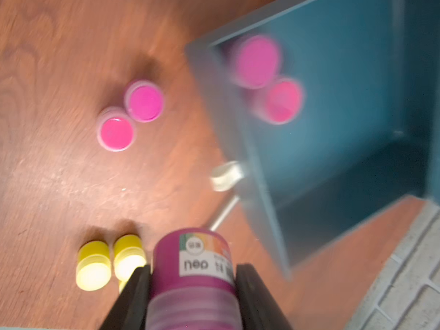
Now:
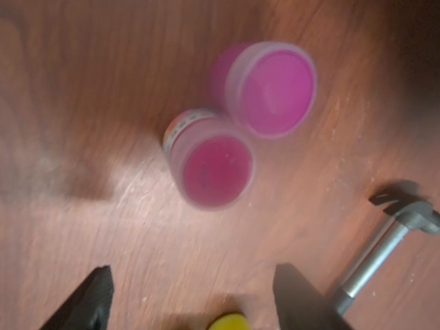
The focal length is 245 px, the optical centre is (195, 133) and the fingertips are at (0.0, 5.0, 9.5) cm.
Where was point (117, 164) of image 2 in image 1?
[72, 126]
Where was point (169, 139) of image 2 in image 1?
[99, 117]
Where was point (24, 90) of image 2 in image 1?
[31, 84]
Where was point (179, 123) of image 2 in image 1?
[104, 110]
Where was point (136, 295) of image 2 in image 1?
[73, 207]
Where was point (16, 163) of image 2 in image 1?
[20, 118]
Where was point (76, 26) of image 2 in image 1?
[60, 60]
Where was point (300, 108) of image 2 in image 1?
[155, 111]
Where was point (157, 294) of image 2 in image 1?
[85, 209]
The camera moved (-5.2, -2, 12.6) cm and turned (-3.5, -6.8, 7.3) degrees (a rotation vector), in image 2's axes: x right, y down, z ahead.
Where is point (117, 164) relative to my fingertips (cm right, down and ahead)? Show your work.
In image 1: (72, 126)
Lens distortion: small, but non-square pixels can throw off triangulation
Estimated depth ~ 11.6 cm
Right of the camera ~ -3.7 cm
Down from the camera ~ 1.3 cm
From the fingertips = (right, down, depth) - fingertips = (-3.7, 1.3, 11.6) - (0.0, 5.0, 9.5) = (-3.7, -3.7, 2.1) cm
Would closing now pinch that exact spot? no
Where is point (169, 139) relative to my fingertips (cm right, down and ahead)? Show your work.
In image 1: (99, 117)
Lens distortion: small
Without the rotation = (99, 117) rotated by (3.5, 6.8, -7.3) degrees = (129, 113)
Disparity in x = 129 - 169 = -40 px
Pixels from centre = 129 - 195 = -66 px
Depth = (focal length * move right - pixels from centre * move ahead) / disparity = (245 * (-5.2) - (-66) * 12.6) / (-40) = (-1274 - (-831.6)) / (-40) = -442.4 / (-40) = 11.1 cm
Right of the camera = (x - centre x) * depth / focal length = (169 - 195) * 11.1 / 245 = -1.2 cm
Down from the camera = (y - centre y) * depth / focal length = (139 - 133) * 11.1 / 245 = 0.3 cm
From the fingertips = (right, down, depth) - fingertips = (-1.2, 0.3, 11.1) - (0.0, 5.0, 9.5) = (-1.2, -4.7, 1.6) cm
Would closing now pinch that exact spot? no
